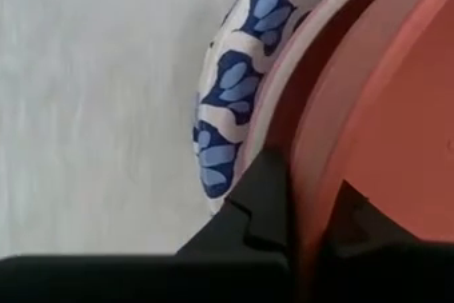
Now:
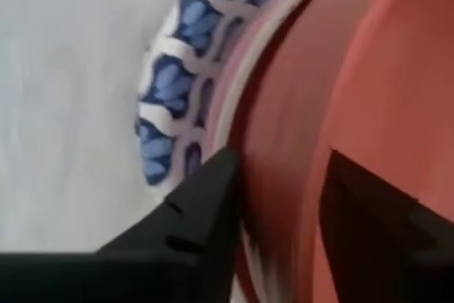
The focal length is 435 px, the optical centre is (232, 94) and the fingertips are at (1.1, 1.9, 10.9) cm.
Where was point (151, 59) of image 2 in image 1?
[216, 56]
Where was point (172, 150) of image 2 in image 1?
[235, 157]
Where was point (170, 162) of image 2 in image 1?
[232, 170]
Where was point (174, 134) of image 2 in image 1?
[237, 139]
